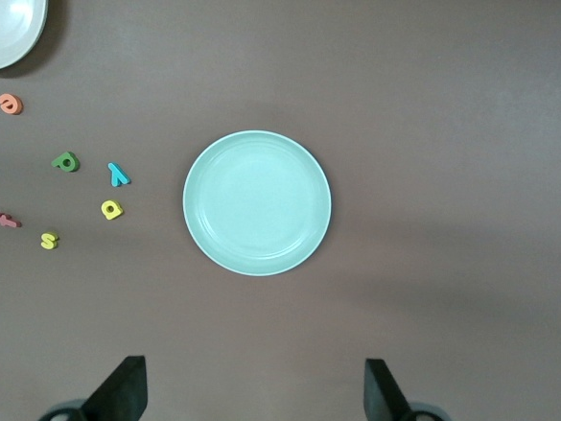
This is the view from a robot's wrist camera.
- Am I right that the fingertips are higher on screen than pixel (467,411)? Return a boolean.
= True
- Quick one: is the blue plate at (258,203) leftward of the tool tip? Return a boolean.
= True
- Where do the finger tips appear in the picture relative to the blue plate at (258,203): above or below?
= Below
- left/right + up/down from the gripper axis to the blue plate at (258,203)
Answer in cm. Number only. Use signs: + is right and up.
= (-2.1, 5.7)
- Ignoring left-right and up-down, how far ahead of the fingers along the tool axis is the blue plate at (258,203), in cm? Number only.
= 36.4
